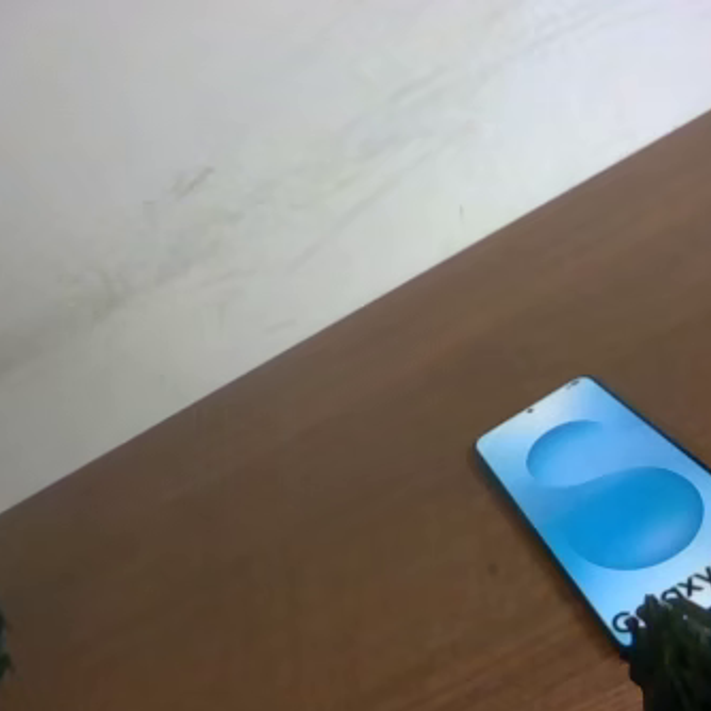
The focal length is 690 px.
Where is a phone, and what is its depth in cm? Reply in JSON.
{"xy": [650, 528], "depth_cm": 28.3}
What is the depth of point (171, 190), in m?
0.57
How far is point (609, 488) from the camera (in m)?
0.31
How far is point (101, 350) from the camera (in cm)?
63.0
